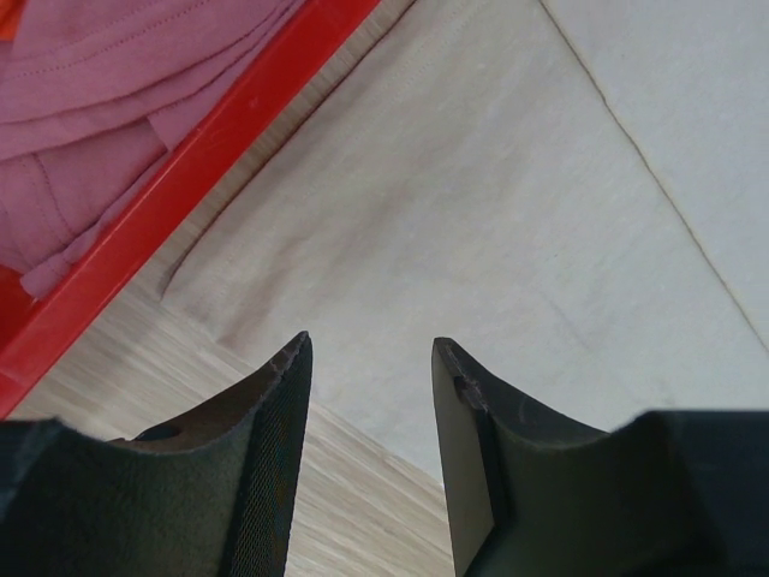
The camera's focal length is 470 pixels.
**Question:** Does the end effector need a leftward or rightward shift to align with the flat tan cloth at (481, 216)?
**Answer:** Right.

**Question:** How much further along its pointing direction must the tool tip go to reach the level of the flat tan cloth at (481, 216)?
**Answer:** ~10.3 centimetres.

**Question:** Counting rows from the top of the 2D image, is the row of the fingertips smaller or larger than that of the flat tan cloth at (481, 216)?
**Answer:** Larger.

